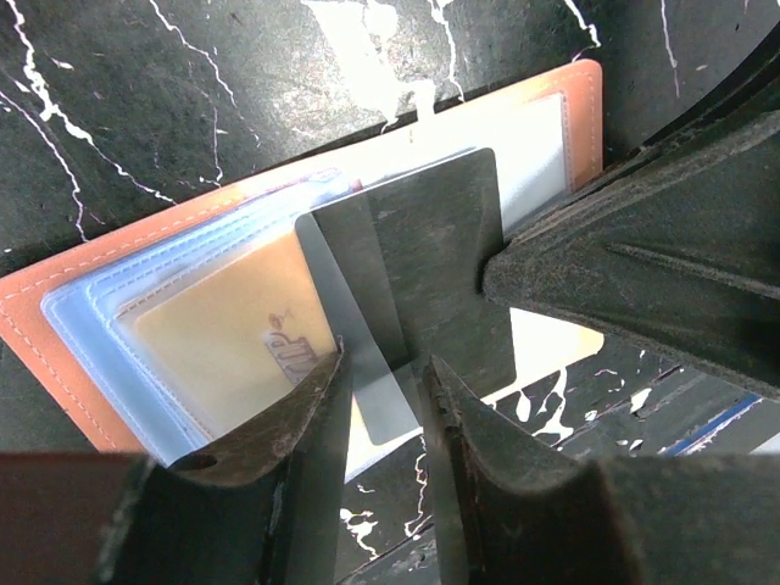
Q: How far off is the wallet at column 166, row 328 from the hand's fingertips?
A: It's 5.8 cm.
